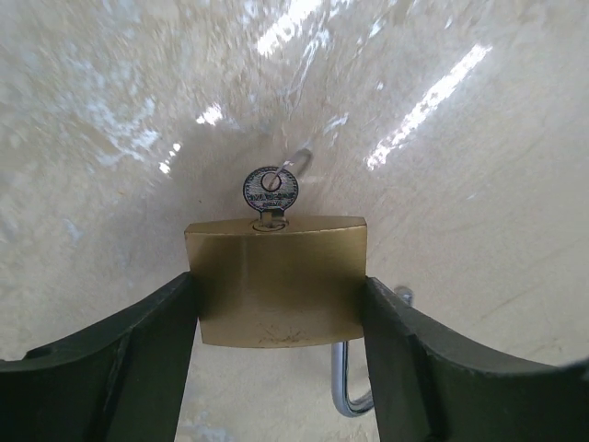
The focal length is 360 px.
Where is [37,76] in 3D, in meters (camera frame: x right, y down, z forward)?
(-0.101, -0.057, 0.137)

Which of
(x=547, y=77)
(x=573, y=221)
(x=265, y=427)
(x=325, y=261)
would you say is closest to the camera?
(x=325, y=261)

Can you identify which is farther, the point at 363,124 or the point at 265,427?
the point at 265,427

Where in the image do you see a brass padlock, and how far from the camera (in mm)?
[276,276], 127 mm

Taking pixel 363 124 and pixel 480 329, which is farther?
pixel 480 329

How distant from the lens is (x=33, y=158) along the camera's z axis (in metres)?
0.147

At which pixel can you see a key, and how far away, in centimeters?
[271, 191], 12.9 centimeters

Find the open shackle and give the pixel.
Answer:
[340,387]

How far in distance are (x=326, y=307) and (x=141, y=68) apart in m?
0.116

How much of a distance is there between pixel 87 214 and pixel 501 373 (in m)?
0.165

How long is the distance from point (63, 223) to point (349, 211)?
128 mm

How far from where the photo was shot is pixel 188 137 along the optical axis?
0.491ft

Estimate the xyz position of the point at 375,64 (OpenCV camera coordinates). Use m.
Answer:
(0.031, -0.065, 0.146)

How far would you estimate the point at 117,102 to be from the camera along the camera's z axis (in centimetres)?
14.2

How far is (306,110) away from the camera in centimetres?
15.0

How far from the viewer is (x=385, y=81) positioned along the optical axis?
0.488ft

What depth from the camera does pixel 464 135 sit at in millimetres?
160

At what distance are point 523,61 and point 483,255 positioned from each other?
0.299ft

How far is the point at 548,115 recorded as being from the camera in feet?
0.525

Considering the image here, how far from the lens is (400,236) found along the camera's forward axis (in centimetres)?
17.5
